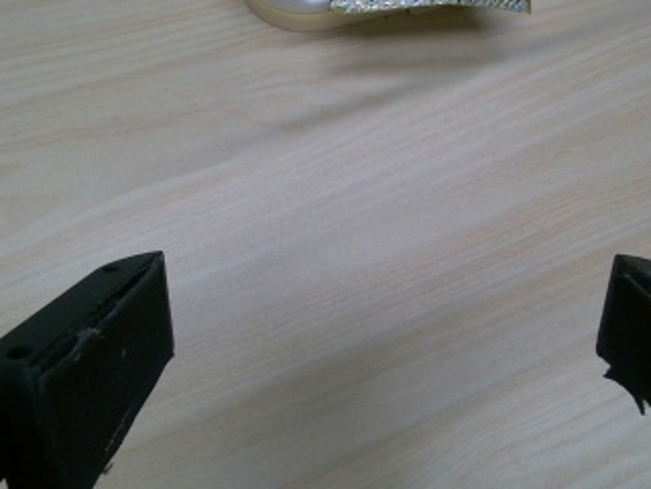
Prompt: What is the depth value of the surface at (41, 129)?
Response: About 19.2 cm.

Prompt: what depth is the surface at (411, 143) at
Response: About 19.3 cm.

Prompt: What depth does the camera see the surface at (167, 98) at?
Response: About 19.8 cm.

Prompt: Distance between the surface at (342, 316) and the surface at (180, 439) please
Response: About 6.9 cm.

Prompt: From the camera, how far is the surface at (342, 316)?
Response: About 16.6 cm.

